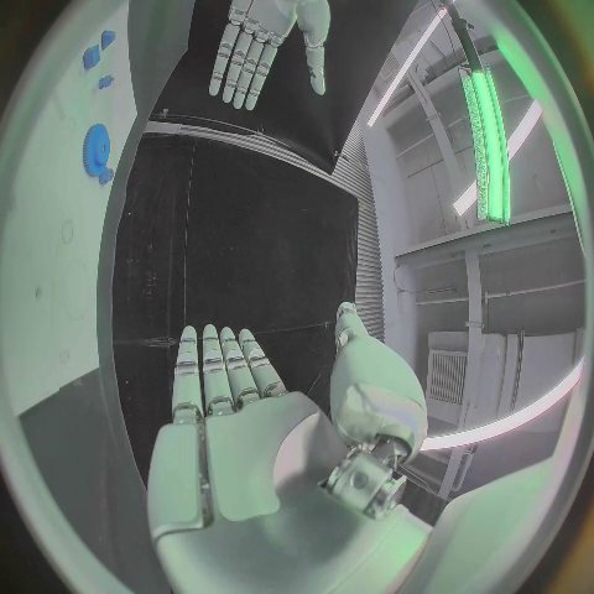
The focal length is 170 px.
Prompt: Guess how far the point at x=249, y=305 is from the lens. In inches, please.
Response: 32.6 inches

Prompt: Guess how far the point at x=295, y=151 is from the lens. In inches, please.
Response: 36.7 inches

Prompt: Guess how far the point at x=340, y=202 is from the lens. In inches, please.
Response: 44.8 inches

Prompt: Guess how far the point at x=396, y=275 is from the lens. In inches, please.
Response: 63.8 inches

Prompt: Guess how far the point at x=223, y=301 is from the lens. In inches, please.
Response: 30.1 inches

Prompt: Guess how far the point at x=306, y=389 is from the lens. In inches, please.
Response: 39.1 inches

